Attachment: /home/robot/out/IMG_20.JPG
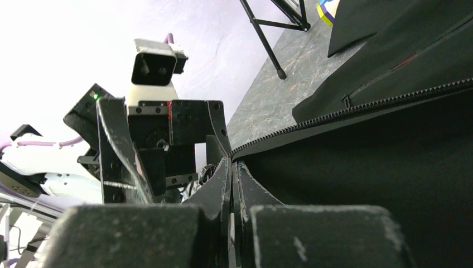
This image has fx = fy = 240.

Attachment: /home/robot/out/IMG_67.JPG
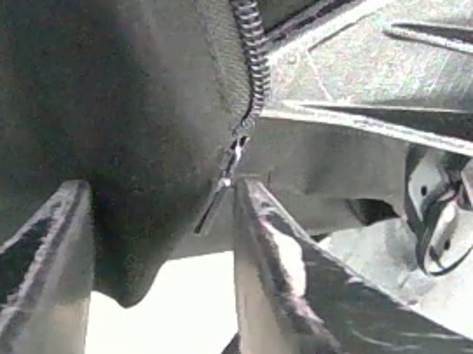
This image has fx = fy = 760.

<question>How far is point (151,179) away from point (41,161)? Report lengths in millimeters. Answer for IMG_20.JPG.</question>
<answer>287</answer>
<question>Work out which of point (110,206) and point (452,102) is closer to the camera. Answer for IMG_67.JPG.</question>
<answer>point (110,206)</answer>
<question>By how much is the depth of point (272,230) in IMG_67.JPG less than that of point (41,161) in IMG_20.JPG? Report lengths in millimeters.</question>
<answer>285</answer>
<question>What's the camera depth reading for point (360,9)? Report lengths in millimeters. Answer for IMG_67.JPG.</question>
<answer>155</answer>
